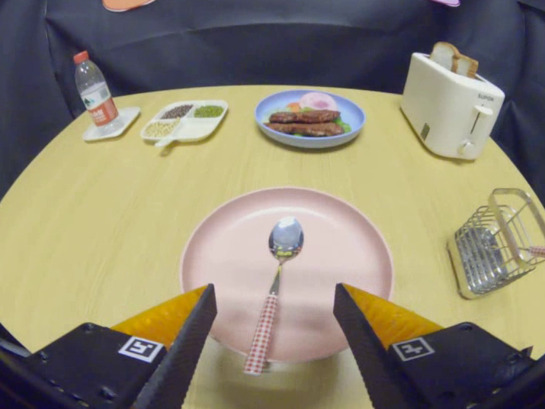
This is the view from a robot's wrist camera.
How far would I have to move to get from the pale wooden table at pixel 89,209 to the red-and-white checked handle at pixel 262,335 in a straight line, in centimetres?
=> 31.2 cm
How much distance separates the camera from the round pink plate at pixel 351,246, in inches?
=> 9.7 in
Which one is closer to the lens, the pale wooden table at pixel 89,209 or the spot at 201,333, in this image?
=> The spot at 201,333
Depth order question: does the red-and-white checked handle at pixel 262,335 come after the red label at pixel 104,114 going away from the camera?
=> No
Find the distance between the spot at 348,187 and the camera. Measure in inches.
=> 12.7 in
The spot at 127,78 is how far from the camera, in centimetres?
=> 61.3 cm
